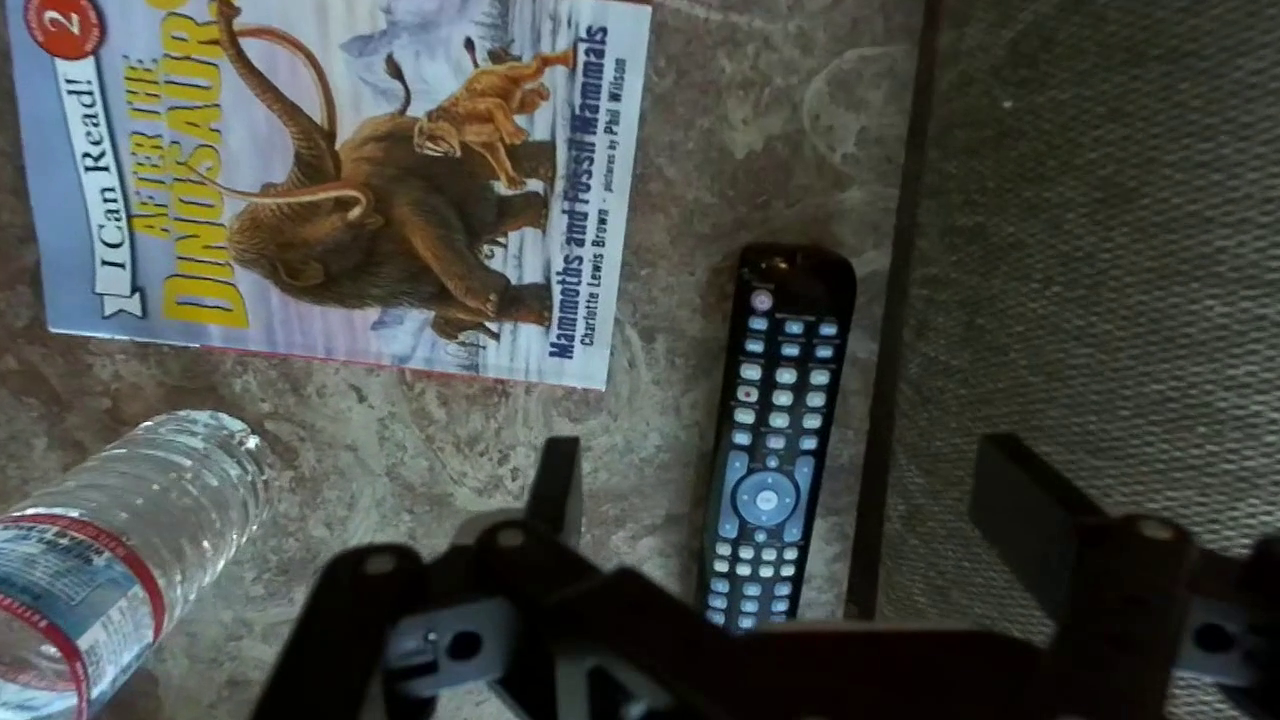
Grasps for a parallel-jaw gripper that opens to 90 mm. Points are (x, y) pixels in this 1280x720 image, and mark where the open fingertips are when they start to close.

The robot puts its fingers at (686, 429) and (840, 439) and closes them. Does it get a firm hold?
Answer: Yes

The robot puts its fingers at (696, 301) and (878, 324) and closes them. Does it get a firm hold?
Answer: No

